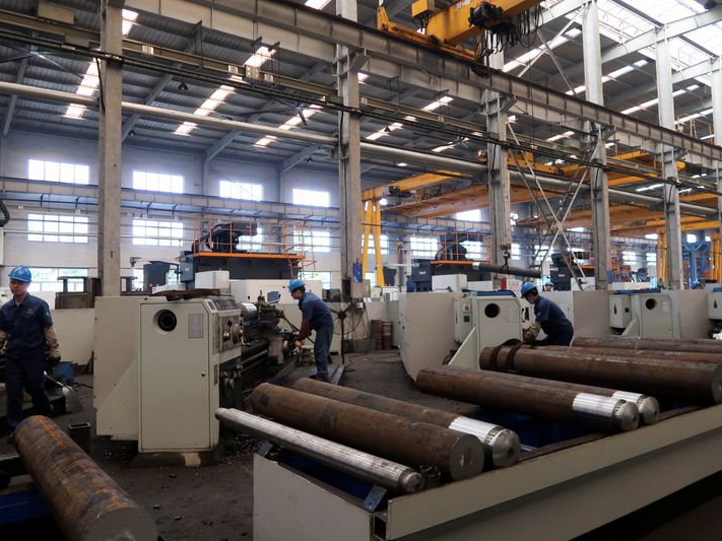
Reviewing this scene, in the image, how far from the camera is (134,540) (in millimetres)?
1325

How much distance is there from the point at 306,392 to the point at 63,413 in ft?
13.5

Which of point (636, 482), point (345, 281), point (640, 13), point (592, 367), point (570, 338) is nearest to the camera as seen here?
point (636, 482)

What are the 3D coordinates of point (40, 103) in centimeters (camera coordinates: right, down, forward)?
(-890, -465, 1352)

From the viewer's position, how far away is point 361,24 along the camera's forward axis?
7.88 metres

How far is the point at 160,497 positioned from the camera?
308 cm

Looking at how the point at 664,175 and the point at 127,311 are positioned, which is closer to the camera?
the point at 127,311

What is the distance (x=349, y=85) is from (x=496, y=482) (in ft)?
24.5

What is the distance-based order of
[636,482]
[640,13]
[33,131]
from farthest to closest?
1. [33,131]
2. [640,13]
3. [636,482]

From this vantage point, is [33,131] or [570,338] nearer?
[570,338]

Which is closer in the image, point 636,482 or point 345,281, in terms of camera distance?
point 636,482

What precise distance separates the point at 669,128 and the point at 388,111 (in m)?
9.05

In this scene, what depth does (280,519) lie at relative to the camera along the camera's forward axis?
1792 millimetres

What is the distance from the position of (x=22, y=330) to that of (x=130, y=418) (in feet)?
4.26

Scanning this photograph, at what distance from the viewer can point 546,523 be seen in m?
1.72

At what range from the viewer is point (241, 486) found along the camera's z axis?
10.6 ft

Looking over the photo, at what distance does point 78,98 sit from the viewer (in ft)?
20.3

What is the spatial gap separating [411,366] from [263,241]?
40.6ft

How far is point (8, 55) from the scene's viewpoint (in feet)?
36.5

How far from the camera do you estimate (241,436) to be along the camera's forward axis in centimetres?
415

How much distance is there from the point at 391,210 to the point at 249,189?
5.78 meters

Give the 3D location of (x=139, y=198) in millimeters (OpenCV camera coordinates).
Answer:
(-6594, -2146, 14496)

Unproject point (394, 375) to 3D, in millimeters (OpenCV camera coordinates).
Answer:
(495, 1544, 7161)
